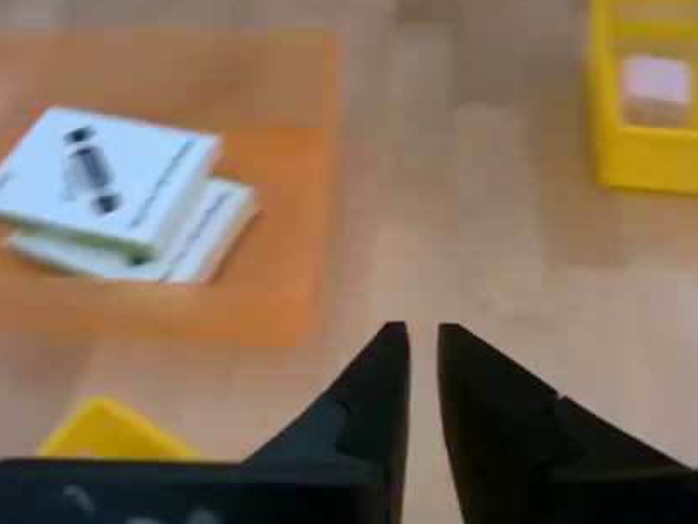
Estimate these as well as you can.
whether the spot at 166,69 is farther from the viewer than the spot at 487,442
Reply YES or NO. YES
whether the spot at 258,393 is farther from the viewer than the spot at 383,24
Reply YES or NO. NO
whether the spot at 345,410 is farther from the viewer than the spot at 649,163
Reply YES or NO. NO
the spot at 374,200 further than 200 millimetres from cam
Reply YES or NO. YES
Compute the norm of the vector from the spot at 166,69 to the spot at 383,24. (in millimetres) A rough figure will do. 180 millimetres
In the actual world, the spot at 487,442 is how far from the spot at 374,200 (millimetres)? A rough figure will do. 269 millimetres
How much distance lies between the spot at 258,393 and the spot at 345,410, point to point (millimetres)? A rough figure will do. 209 millimetres
